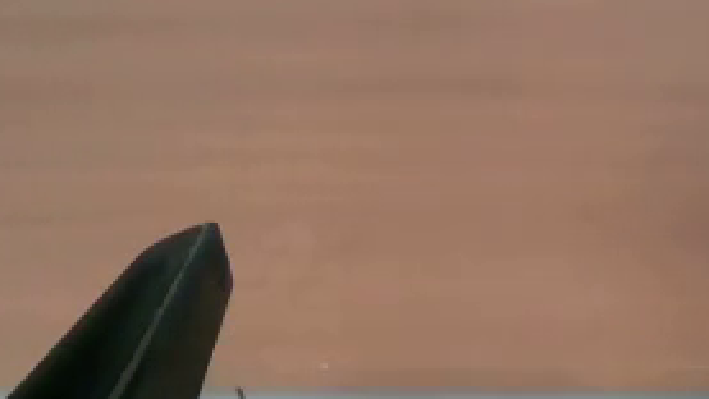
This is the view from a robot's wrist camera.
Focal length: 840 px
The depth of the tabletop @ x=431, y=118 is 53.4 centimeters.
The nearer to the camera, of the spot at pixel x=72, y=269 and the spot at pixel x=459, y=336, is the spot at pixel x=459, y=336.
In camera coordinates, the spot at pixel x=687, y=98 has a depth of 52.7 centimeters.
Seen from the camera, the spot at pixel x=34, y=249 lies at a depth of 46.9 centimeters.
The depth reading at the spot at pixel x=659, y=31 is 60.3 centimeters.
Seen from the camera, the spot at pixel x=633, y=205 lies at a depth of 44.5 centimeters.
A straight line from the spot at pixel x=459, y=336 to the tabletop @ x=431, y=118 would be 18.9 centimeters long.
